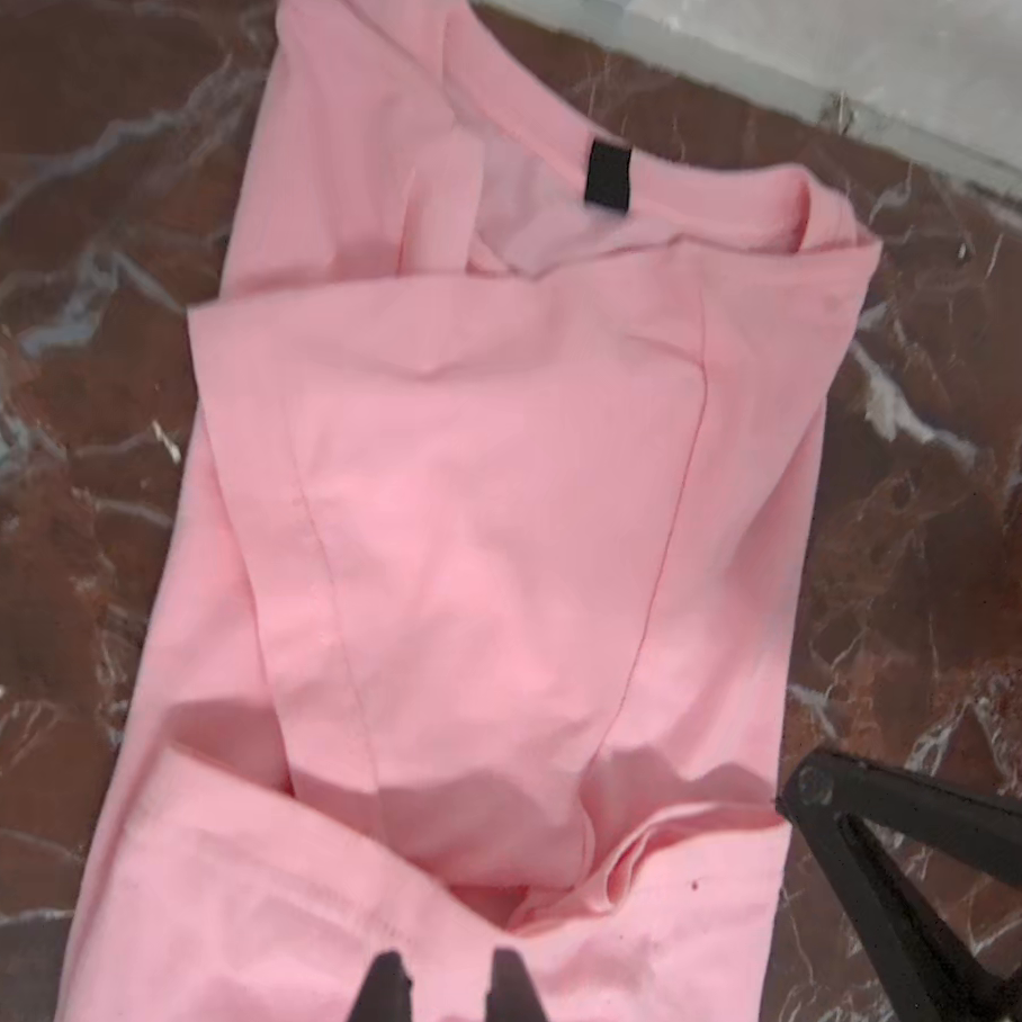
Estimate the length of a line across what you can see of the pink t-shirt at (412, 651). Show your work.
Physical span ~ 22.2 cm
Edge pixels: (158, 601), (780, 725)
Span in pixels = sqrt((780 - 158)**2 + (725 - 601)**2) = 634 px
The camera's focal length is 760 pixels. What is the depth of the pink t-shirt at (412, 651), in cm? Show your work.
Distance from the camera = focal length * physical span / span in pixels = 760 * 22.2 / 634 = 26.6 cm
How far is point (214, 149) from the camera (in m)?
0.233
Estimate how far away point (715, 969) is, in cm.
26.8
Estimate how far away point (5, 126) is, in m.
0.214
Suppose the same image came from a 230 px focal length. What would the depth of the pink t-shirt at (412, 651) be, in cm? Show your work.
Distance from the camera = focal length * physical span / span in pixels = 230 * 22.2 / 634 = 8.1 cm
